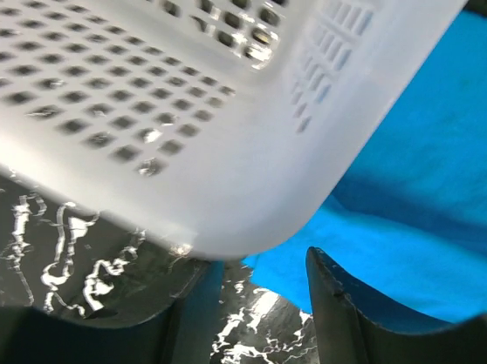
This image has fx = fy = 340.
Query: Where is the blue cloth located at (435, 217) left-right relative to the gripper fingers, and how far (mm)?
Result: right by 100
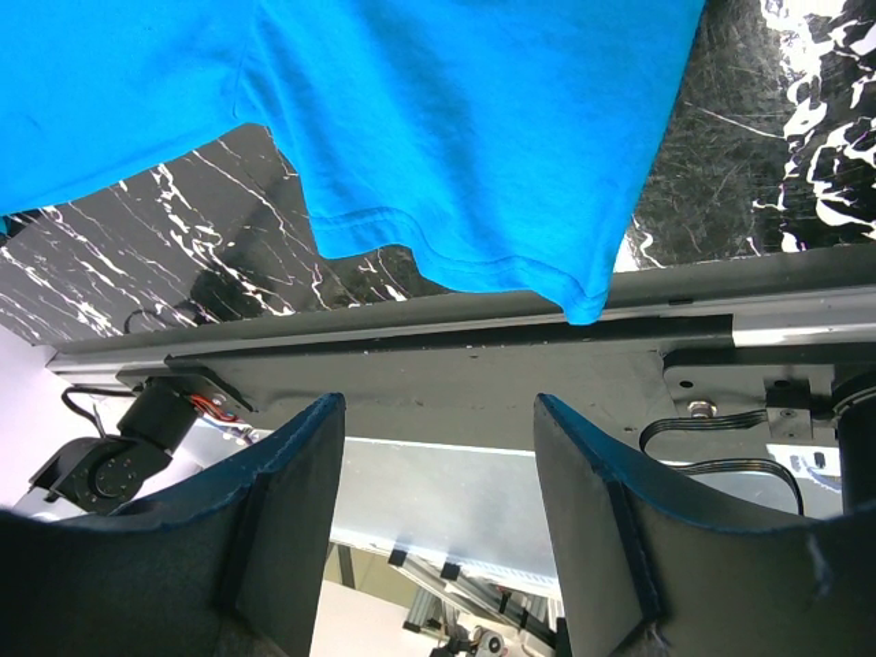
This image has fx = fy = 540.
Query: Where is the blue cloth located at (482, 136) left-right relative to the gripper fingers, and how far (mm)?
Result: right by 16
